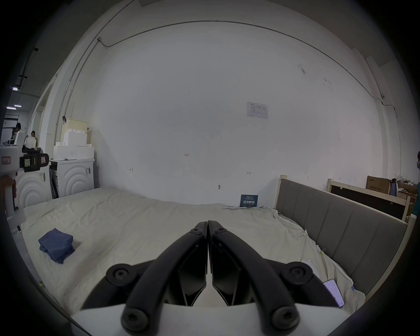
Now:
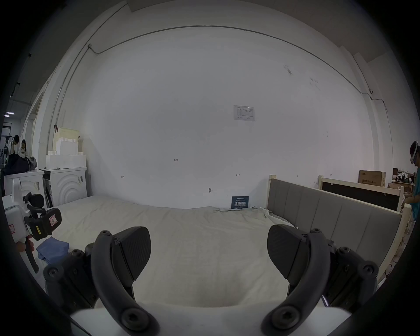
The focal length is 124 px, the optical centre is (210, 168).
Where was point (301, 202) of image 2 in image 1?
[311, 204]
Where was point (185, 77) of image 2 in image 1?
[198, 72]
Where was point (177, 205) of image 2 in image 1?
[185, 200]
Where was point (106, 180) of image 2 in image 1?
[114, 172]
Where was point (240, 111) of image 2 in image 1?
[253, 108]
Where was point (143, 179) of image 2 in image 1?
[152, 172]
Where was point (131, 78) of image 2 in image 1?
[142, 71]
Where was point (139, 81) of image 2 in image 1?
[151, 74]
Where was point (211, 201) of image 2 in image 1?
[220, 198]
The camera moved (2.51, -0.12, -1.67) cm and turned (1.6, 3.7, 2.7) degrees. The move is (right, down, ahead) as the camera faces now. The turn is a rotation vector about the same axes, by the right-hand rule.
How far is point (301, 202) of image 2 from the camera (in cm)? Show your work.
In image 1: (311, 204)
Lens distortion: too large to triangulate
Depth by eye ≈ 61.8 cm
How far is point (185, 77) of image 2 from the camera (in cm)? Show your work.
In image 1: (198, 72)
Lens distortion: too large to triangulate
Depth by eye ≈ 114.1 cm
